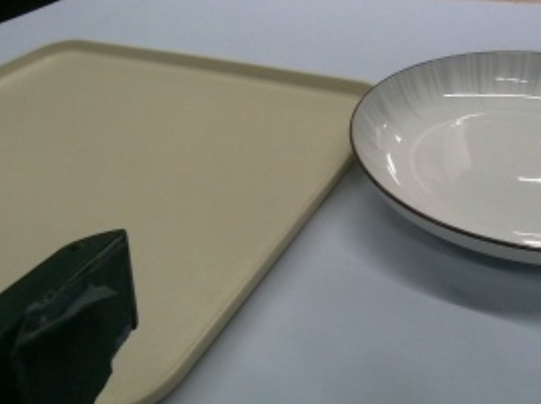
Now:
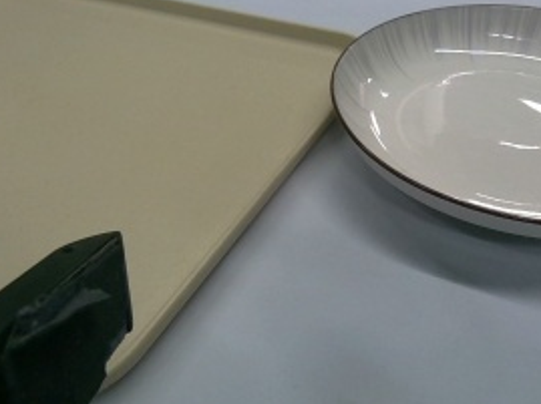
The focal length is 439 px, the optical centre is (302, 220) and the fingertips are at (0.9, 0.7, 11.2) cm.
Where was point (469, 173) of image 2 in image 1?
[479, 206]
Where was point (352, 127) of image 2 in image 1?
[369, 166]
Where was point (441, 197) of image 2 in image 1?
[452, 230]
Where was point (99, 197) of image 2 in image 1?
[138, 234]
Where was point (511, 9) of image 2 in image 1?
[516, 54]
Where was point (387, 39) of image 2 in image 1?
[401, 86]
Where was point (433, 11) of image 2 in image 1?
[444, 59]
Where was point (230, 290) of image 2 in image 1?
[261, 318]
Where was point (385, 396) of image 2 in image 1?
out of view
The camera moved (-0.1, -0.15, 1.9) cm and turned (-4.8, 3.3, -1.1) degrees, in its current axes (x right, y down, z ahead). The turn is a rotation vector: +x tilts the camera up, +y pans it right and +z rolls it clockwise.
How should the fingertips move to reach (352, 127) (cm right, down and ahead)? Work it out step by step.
Match in image 1: (369, 166)
Lens distortion: small
With the camera's turn undone = (369, 166) rotated by (4.8, -3.3, 1.1) degrees = (345, 130)
Disparity in x = 345 - 352 = -7 px, too small to triangulate
Estimated depth ≈ 21.1 cm
Right of the camera = (x - centre x) · depth / focal length = (352 - 302) · 21.1 / 439 = 2.4 cm
Down from the camera = (y - centre y) · depth / focal length = (127 - 220) · 21.1 / 439 = -4.5 cm
From the fingertips = (right, down, depth) - fingertips = (2.4, -4.5, 21.1) - (0.9, 0.7, 11.2) = (1.5, -5.2, 9.9) cm
Between the fingers? no
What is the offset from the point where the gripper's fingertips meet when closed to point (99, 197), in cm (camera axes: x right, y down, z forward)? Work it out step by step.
Match in image 1: (138, 234)
Lens distortion: small
With the camera's turn undone = (138, 234) rotated by (4.8, -3.3, 1.1) degrees = (108, 194)
Disparity in x = 108 - 99 = 9 px, too small to triangulate
Estimated depth ≈ 21.0 cm
Right of the camera = (x - centre x) · depth / focal length = (99 - 302) · 21.0 / 439 = -9.7 cm
Down from the camera = (y - centre y) · depth / focal length = (197 - 220) · 21.0 / 439 = -1.1 cm
From the fingertips = (right, down, depth) - fingertips = (-9.7, -1.1, 21.0) - (0.9, 0.7, 11.2) = (-10.6, -1.8, 9.8) cm
Between the fingers? no
